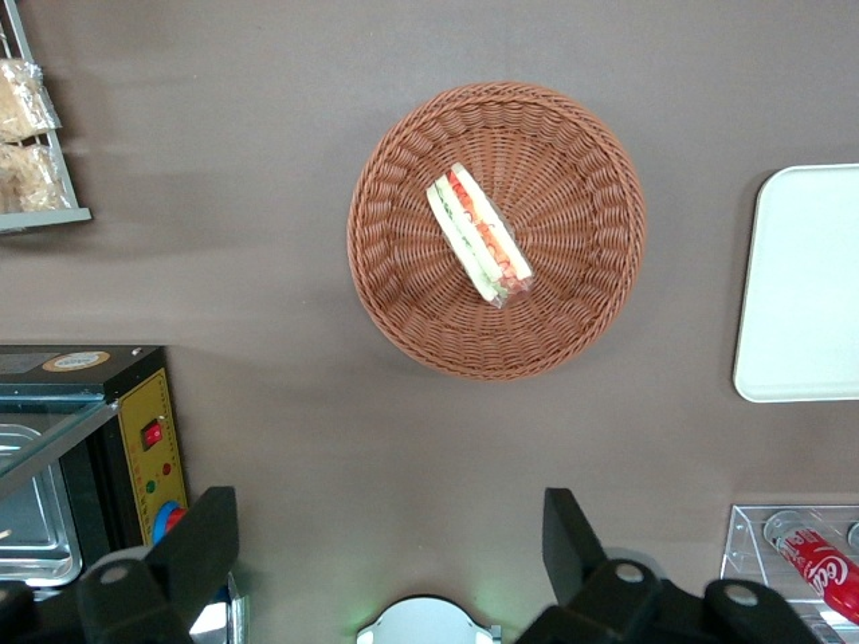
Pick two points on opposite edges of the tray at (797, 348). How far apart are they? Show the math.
Real size ≈ 26.7 cm
Edge pixels: (796, 167), (796, 400)
Size in the image = 400 − 167 = 233 px
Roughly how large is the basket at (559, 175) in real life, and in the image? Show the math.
Real size ≈ 28.9 cm
Edge pixels: (475, 377), (517, 83)
Size in the image = √((517 − 475)² + (377 − 83)²) = 297 px
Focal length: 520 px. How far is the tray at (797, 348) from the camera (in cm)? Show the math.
Distance from the camera = focal length × real size / size in the image = 520 × 26.7 / 233 = 59.6 cm
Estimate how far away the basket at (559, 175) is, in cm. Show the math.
Distance from the camera = focal length × real size / size in the image = 520 × 28.9 / 297 = 50.6 cm
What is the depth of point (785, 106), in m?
0.52
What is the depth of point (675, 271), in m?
0.57
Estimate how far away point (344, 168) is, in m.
0.55
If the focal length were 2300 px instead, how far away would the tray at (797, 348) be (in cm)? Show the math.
Distance from the camera = focal length × real size / size in the image = 2300 × 26.7 / 233 = 263.6 cm
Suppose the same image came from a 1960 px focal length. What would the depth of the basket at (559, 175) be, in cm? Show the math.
Distance from the camera = focal length × real size / size in the image = 1960 × 28.9 / 297 = 190.7 cm
